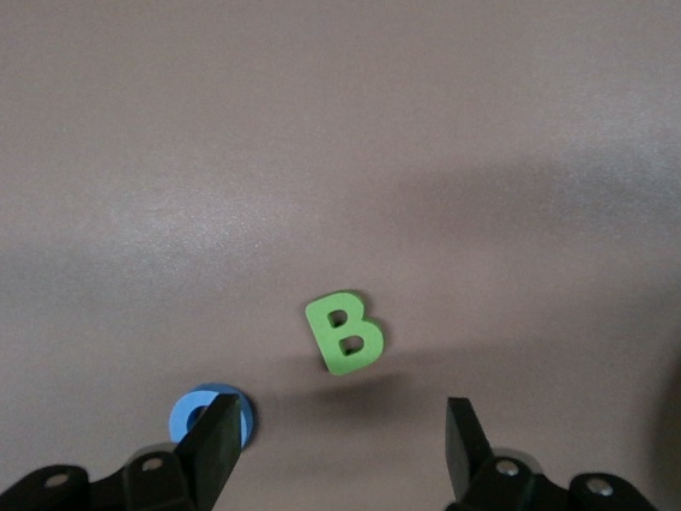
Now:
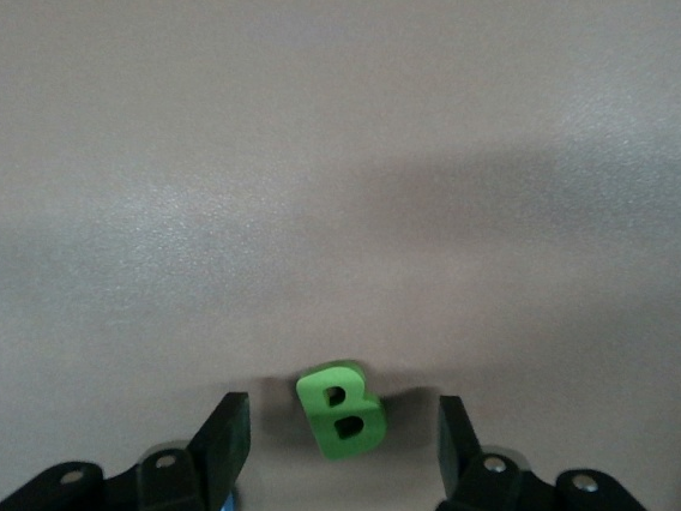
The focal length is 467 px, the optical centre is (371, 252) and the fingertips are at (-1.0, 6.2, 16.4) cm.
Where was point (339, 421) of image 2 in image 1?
[342, 340]
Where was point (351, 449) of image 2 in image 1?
[354, 363]
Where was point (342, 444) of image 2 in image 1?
[345, 359]
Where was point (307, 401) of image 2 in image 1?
[314, 322]
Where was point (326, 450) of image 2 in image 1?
[332, 364]
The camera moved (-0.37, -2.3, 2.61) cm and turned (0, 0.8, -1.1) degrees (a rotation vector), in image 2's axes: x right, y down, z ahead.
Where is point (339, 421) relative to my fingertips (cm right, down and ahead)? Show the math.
Match in image 1: (342, 340)
Lens distortion: small
Corrected for the turn = (342, 340) rotated by (0, -0.8, 1.1) degrees = (334, 339)
Shift in y = 339 - 421 = -82 px
Pixels from centre = 339 - 252 = 87 px
Depth = (focal length * move down - pixels from centre * move ahead) / shift = (467 * (-2.3) - 87 * 2.61) / (-82) = (-1074.1 - 227.07) / (-82) = -1301.17 / (-82) = 15.9 cm
Right of the camera = (x - centre x) * depth / focal length = (339 - 371) * 15.9 / 467 = -1.1 cm
Down from the camera = (y - centre y) * depth / focal length = (421 - 252) * 15.9 / 467 = 5.8 cm
From the fingertips = (right, down, depth) - fingertips = (-1.1, 5.8, 15.9) - (-1.0, 6.2, 16.4) = (-0.1, -0.4, -0.5) cm
Is that point where the fingertips would close? yes
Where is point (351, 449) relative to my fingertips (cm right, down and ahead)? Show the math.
Match in image 1: (354, 363)
Lens distortion: small
Corrected for the turn = (354, 363) rotated by (0, -0.8, 1.1) degrees = (345, 363)
Shift in y = 363 - 449 = -86 px
Pixels from centre = 363 - 252 = 111 px
Depth = (focal length * move down - pixels from centre * move ahead) / shift = (467 * (-2.3) - 111 * 2.61) / (-86) = (-1074.1 - 289.71) / (-86) = -1363.81 / (-86) = 15.9 cm
Right of the camera = (x - centre x) * depth / focal length = (351 - 371) * 15.9 / 467 = -0.7 cm
Down from the camera = (y - centre y) * depth / focal length = (449 - 252) * 15.9 / 467 = 6.7 cm
From the fingertips = (right, down, depth) - fingertips = (-0.7, 6.7, 15.9) - (-1.0, 6.2, 16.4) = (0.3, 0.5, -0.5) cm
Is that point where the fingertips would close? yes
